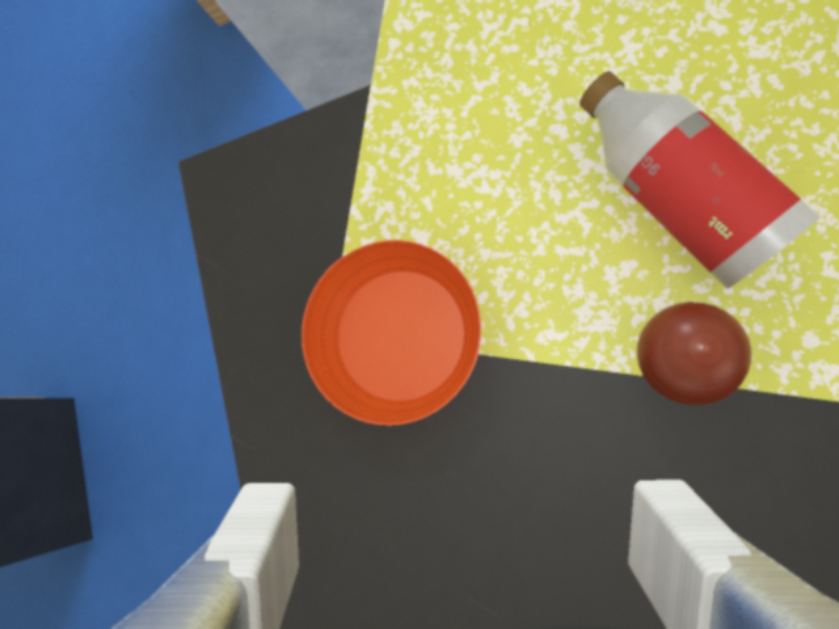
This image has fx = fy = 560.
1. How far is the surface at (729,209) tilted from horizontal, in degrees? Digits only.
20
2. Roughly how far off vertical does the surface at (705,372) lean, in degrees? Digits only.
64
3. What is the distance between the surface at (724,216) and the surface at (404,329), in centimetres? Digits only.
23.1
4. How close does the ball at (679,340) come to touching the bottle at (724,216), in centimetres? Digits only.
1.6
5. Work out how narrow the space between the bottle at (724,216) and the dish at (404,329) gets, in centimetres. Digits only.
12.5
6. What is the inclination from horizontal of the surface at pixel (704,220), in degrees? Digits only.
45
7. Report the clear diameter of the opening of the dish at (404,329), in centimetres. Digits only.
13.4
